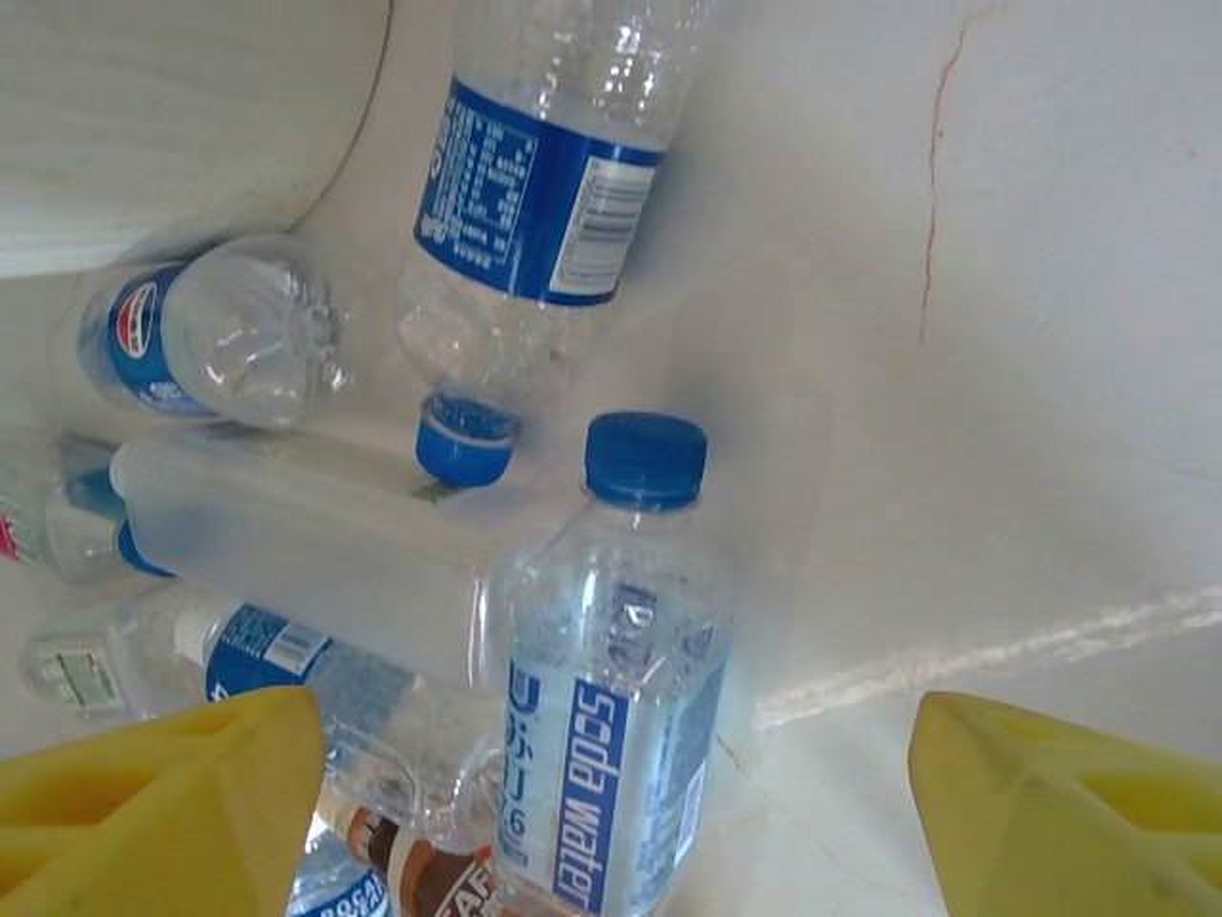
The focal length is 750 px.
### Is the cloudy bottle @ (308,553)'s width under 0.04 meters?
no

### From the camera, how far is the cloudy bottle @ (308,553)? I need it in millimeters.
246 millimeters

